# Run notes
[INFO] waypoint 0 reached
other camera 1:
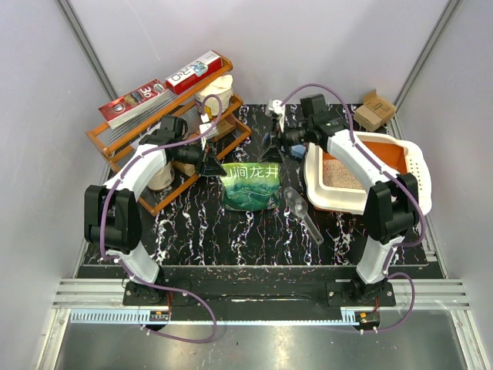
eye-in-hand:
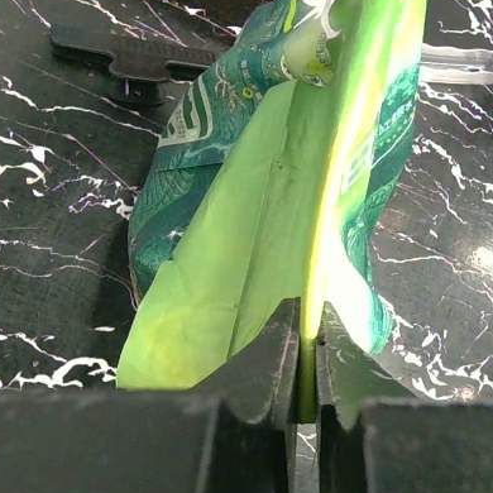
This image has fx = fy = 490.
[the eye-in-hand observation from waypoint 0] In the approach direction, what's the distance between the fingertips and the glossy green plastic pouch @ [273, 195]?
Approximately 4.4 centimeters

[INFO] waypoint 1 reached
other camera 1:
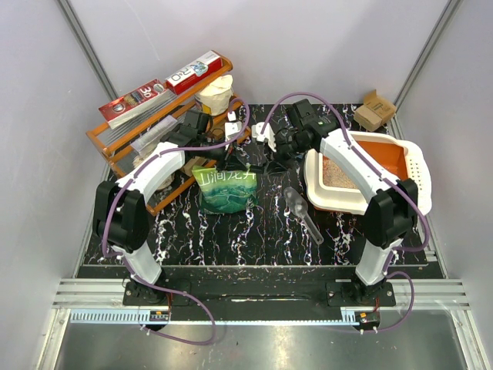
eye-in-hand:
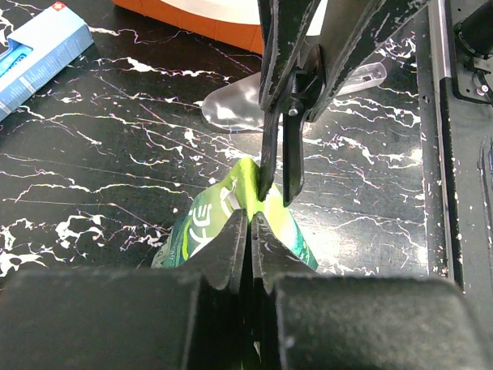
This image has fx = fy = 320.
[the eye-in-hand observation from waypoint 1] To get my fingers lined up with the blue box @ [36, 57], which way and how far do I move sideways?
Left by 20.6 centimeters

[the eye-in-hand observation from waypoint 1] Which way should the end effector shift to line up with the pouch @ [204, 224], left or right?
Left

